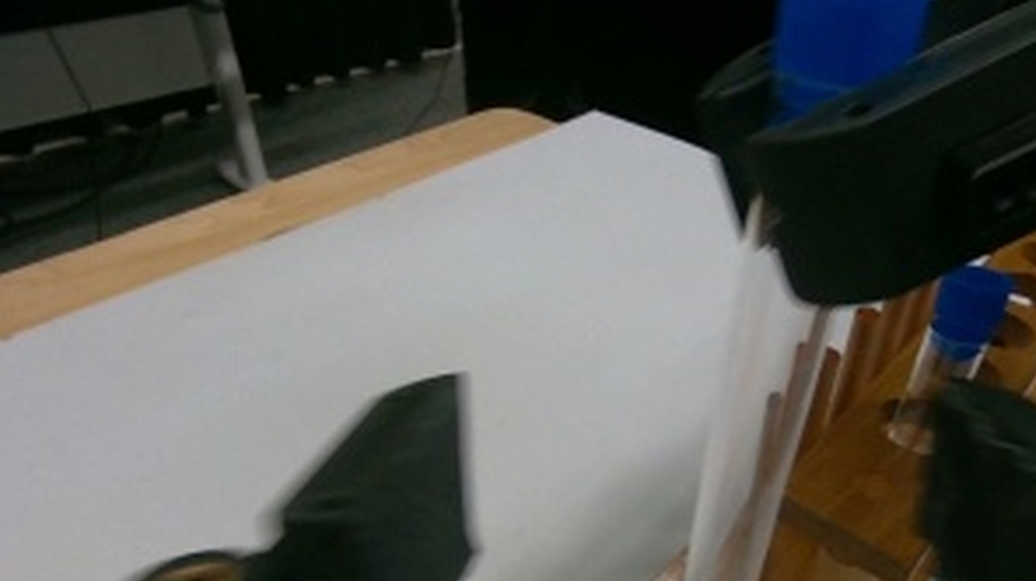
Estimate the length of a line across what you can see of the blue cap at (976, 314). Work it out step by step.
Real size ≈ 1.5 cm
Endpoints: (936, 301), (999, 322)
Size in the image = sqrt((999 - 936)^2 + (322 - 301)^2) = 66 px
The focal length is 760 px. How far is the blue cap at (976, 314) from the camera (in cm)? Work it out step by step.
Distance = focal length * real size / size in the image = 760 * 1.5 / 66 = 17.3 cm
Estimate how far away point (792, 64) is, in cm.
8.8
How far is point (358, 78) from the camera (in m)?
2.30
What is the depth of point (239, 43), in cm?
197.9
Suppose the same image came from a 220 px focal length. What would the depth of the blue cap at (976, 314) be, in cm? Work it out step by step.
Distance = focal length * real size / size in the image = 220 * 1.5 / 66 = 5.0 cm
